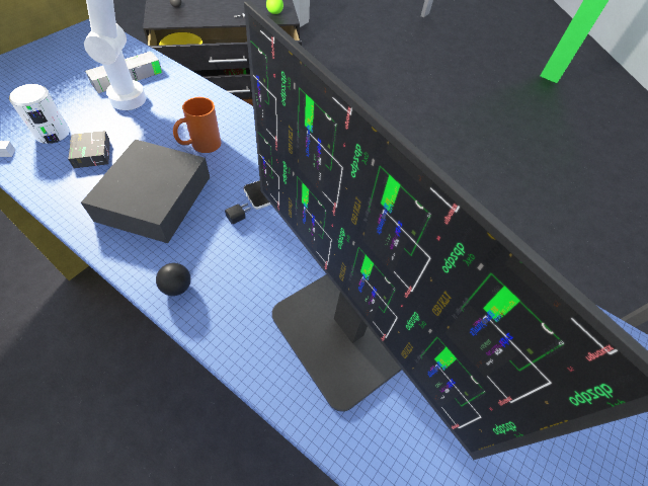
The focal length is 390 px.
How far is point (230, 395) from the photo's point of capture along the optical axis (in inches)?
59.19

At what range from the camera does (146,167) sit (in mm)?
809

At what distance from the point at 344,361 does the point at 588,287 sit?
1745 mm

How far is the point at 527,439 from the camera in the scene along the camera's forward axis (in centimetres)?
36.6

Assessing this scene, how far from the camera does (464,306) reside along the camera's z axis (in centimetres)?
35.2

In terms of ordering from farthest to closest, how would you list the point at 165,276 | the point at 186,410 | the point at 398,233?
the point at 186,410 > the point at 165,276 > the point at 398,233

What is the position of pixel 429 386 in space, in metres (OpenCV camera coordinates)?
(0.130, 0.176, 0.484)

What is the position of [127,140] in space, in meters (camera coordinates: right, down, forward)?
(-0.466, -0.243, 0.935)

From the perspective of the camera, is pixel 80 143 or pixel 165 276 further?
pixel 80 143

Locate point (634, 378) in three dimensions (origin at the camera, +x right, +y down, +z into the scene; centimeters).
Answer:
(19.0, 8.3, 24.2)

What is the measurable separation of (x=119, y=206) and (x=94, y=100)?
435 mm

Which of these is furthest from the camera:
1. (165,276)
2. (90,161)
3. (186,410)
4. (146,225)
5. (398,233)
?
(186,410)

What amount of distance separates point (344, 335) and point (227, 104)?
69.0 cm

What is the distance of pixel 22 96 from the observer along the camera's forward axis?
32.71 inches

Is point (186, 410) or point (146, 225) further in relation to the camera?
point (186, 410)

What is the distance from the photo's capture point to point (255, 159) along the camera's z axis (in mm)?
930

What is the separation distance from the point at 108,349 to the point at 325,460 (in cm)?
130.3

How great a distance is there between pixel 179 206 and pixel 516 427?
2.208 ft

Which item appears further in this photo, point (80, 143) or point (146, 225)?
point (80, 143)

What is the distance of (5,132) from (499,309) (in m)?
1.116

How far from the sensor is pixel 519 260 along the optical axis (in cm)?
27.5

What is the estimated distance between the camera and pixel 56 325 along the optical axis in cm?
160.6

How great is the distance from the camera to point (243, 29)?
1.918 m
